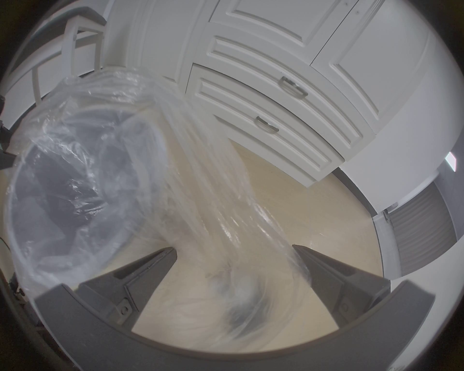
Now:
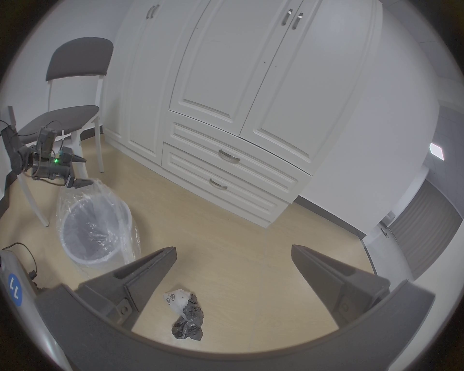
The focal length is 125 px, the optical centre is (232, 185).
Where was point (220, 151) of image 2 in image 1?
[283, 78]
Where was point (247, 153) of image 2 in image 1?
[318, 89]
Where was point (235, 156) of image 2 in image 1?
[302, 89]
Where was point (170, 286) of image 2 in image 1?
[217, 265]
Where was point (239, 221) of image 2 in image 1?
[282, 176]
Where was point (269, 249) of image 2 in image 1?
[312, 211]
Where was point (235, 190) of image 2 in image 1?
[288, 135]
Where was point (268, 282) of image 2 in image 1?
[316, 249]
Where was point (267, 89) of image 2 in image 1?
out of view
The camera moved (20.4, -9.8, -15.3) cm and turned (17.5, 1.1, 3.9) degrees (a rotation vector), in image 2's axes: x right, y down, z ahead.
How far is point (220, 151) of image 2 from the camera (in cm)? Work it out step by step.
Match in image 1: (283, 78)
Lens distortion: too large to triangulate
Depth ~ 59.1 cm
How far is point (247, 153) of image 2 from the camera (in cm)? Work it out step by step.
Match in image 1: (318, 89)
Lens distortion: too large to triangulate
Depth ~ 56.7 cm
